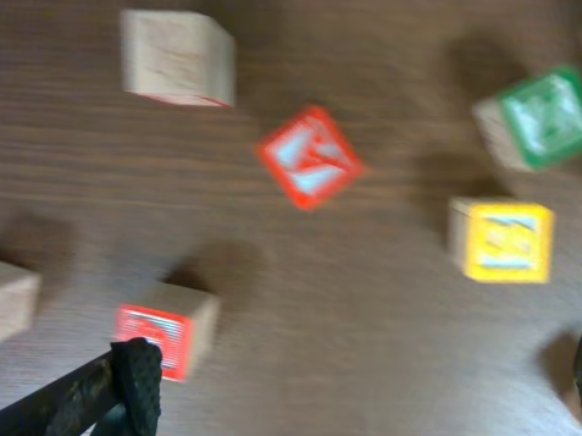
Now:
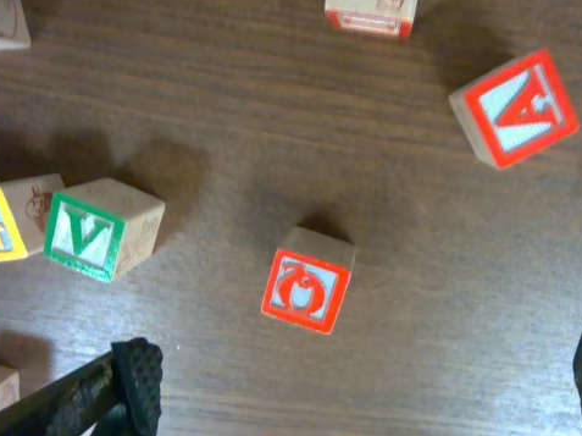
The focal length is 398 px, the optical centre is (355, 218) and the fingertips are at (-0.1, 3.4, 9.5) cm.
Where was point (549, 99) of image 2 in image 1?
[332, 146]
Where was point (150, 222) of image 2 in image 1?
[15, 294]
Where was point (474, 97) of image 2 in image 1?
[267, 150]
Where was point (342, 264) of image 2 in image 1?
[184, 312]
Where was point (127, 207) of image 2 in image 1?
out of view
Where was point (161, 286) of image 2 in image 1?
[41, 355]
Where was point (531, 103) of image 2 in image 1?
[316, 151]
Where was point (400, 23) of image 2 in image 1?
[203, 98]
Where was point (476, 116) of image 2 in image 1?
[272, 167]
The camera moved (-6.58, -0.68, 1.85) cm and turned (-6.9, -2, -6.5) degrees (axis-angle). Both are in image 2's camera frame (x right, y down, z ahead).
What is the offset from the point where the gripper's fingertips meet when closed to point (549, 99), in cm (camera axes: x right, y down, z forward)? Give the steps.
Match in image 1: (332, 146)
Lens distortion: small
Corrected for the turn = (332, 146) rotated by (6.9, 2, 6.5) degrees = (357, 94)
Disparity in x = 357 − 549 = -192 px
Pixels from centre = 357 − 355 = 2 px
Depth = (focal length × move right − pixels from centre × move ahead) / disparity = (398 × (-6.58) − 2 × 1.85) / (-192) = (-2618.84 − 3.7) / (-192) = -2622.54 / (-192) = 13.7 cm
Right of the camera = (x − centre x) × depth / focal length = (549 − 355) × 13.7 / 398 = 6.7 cm
Down from the camera = (y − centre y) × depth / focal length = (99 − 218) × 13.7 / 398 = -4.1 cm
Offset = (right, down, depth) − fingertips = (6.7, -4.1, 13.7) − (-0.1, 3.4, 9.5) = (6.8, -7.5, 4.2) cm
Between the fingers? no
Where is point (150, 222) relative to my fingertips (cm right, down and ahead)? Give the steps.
Match in image 1: (15, 294)
Lens distortion: small
Corrected for the turn = (15, 294) rotated by (6.9, 2, 6.5) degrees = (38, 207)
Disparity in x = 38 − 150 = -112 px
Pixels from centre = 38 − 355 = -317 px
Depth = (focal length × move right − pixels from centre × move ahead) / disparity = (398 × (-6.58) − (-317) × 1.85) / (-112) = (-2618.84 − (-586.45)) / (-112) = -2032.39 / (-112) = 18.1 cm
Right of the camera = (x − centre x) × depth / focal length = (150 − 355) × 18.1 / 398 = -9.3 cm
Down from the camera = (y − centre y) × depth / focal length = (222 − 218) × 18.1 / 398 = 0.2 cm
Offset = (right, down, depth) − fingertips = (-9.3, 0.2, 18.1) − (-0.1, 3.4, 9.5) = (-9.2, -3.2, 8.6) cm
Between the fingers? no
